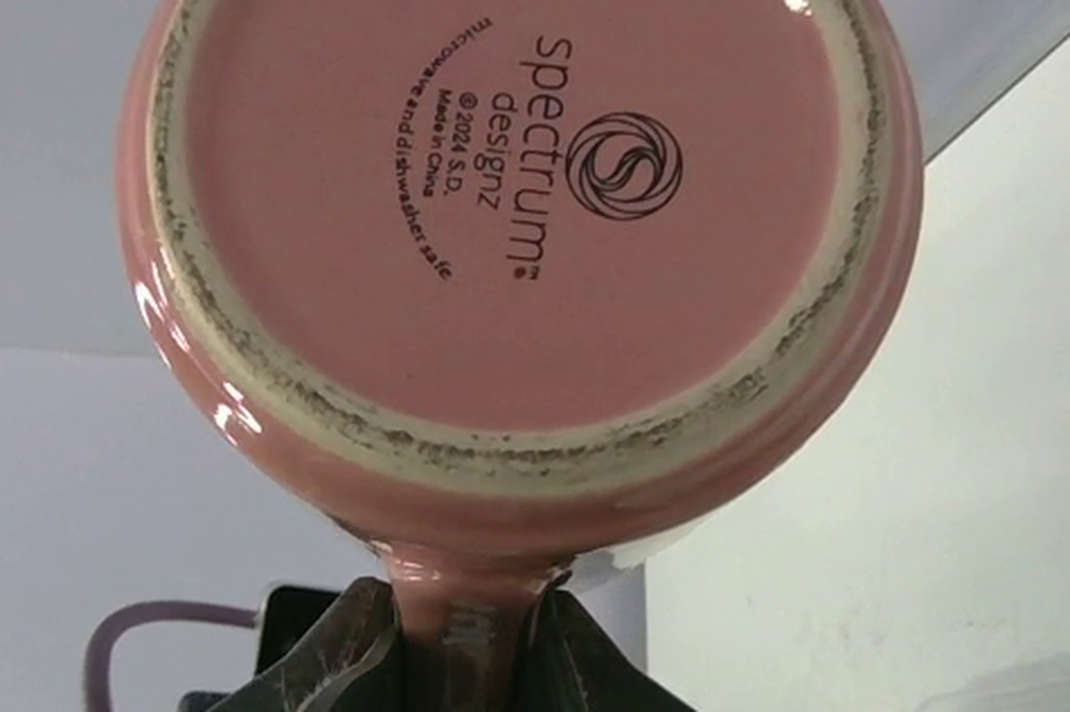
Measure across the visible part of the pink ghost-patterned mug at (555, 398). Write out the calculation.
Real span ≈ 6.5 cm
Endpoints: (192, 398), (843, 398)
Apparent span = 843 - 192 = 651 px
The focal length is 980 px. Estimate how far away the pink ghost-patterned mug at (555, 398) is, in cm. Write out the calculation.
Depth = focal length * real span / apparent span = 980 * 6.5 / 651 = 9.8 cm
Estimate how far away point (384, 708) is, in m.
0.114
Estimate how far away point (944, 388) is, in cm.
46.7
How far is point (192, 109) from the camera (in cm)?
9.8
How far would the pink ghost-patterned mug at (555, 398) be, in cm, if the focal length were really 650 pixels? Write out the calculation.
Depth = focal length * real span / apparent span = 650 * 6.5 / 651 = 6.5 cm
